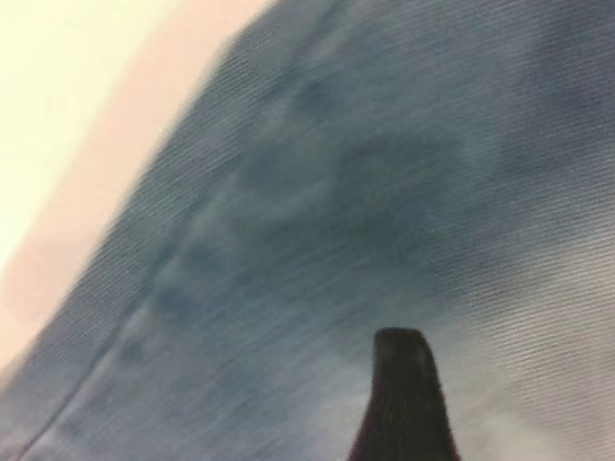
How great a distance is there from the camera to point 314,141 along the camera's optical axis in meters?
0.195

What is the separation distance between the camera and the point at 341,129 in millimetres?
193

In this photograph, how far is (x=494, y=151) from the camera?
0.611 ft

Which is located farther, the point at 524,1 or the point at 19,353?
the point at 19,353

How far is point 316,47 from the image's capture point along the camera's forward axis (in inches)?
7.45

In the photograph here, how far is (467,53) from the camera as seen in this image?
180 millimetres

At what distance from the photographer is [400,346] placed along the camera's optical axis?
11.8 centimetres

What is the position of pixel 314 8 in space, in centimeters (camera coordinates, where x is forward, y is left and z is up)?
(18.9, -0.2, 5.3)

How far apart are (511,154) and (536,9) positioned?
0.106 feet

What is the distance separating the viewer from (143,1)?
20.4 centimetres

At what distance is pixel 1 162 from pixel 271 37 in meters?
0.087

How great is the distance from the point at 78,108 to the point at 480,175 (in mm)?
108

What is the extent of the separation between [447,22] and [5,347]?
155 millimetres

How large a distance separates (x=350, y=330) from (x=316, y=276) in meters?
0.016

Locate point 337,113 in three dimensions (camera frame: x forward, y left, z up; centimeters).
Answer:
(19.2, -0.7, 2.8)

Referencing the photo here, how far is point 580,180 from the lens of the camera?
0.602ft

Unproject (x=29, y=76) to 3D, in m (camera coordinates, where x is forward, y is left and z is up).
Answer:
(0.216, 0.075, 0.042)

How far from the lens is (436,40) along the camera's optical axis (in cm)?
18.1
